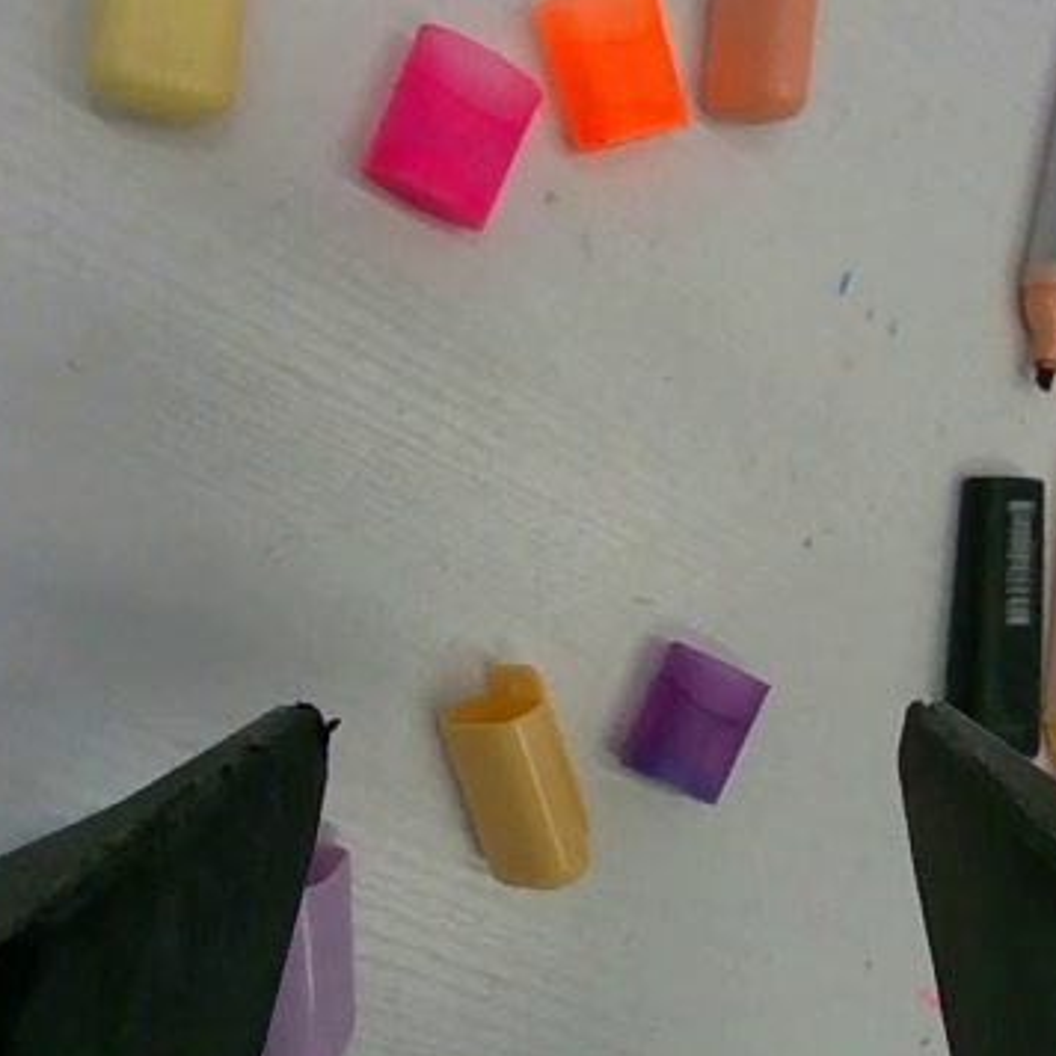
- the pink cap near 458,111 aperture needed (inches): 1
- 3D dist the pink cap near 458,111 to the lilac cap near 312,1015 (inches): 7
- estimated depth of the lilac cap near 312,1015 (inches): 8
- the purple cap near 704,704 measured width (inches): 1
- farther from lens, the pink cap near 458,111 or the purple cap near 704,704: purple cap
